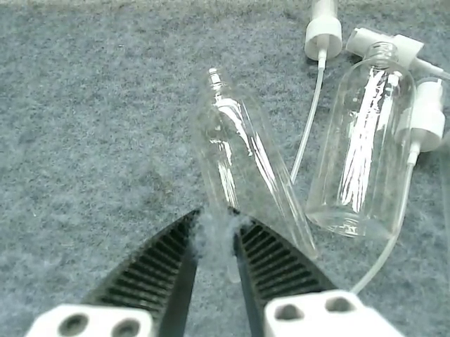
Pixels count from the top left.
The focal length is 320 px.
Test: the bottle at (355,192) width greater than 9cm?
nope
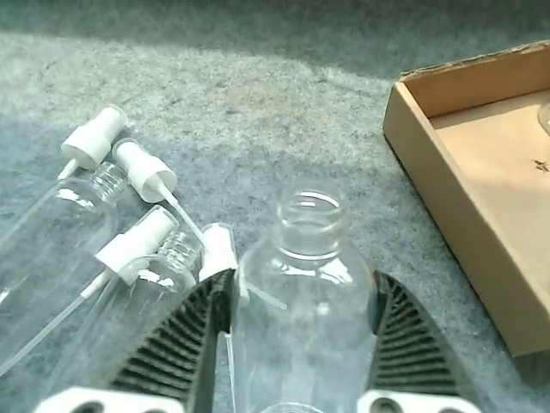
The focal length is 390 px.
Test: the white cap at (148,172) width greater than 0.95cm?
yep
